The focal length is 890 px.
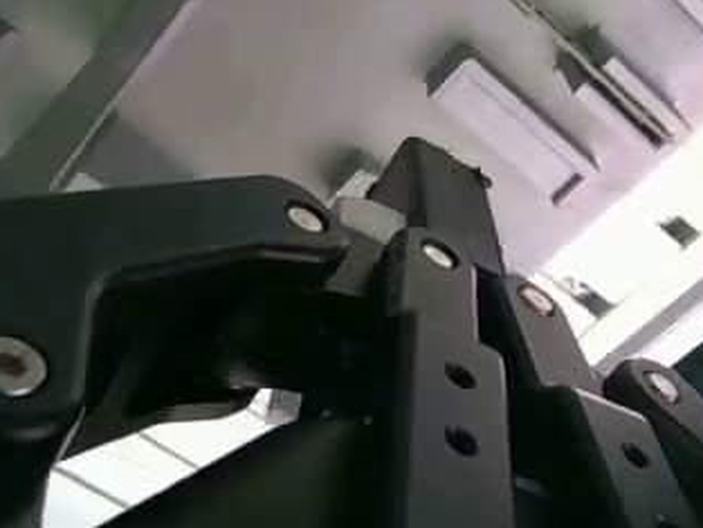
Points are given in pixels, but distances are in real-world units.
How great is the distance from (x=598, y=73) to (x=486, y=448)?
7.12 inches

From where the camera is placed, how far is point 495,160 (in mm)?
281

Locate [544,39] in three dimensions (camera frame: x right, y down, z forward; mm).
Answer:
(57, -66, 259)

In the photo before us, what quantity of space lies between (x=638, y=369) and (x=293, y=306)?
4.9 centimetres

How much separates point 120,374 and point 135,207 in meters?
0.019

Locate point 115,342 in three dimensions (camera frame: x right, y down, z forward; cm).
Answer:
(-2.6, 0.9, 9.8)

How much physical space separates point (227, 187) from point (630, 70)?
6.79 inches

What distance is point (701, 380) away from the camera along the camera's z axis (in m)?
1.279

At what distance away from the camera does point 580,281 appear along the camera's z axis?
0.315 m

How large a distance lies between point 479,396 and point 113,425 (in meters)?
0.042

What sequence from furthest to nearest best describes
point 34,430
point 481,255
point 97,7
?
point 97,7, point 481,255, point 34,430

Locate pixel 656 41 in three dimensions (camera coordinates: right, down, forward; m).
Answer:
(0.090, -0.066, 0.259)

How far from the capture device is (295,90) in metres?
0.271

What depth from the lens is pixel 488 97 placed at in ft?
0.852

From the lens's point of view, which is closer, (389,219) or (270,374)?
(270,374)

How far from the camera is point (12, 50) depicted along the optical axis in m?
0.267

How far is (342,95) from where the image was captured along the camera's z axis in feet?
0.889

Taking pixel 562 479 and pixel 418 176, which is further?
pixel 418 176

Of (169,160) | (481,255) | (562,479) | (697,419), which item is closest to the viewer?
(562,479)

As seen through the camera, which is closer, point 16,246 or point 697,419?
point 16,246

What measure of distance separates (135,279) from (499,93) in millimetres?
184

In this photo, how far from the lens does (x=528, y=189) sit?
0.285m

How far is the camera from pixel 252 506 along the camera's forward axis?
7.8 centimetres
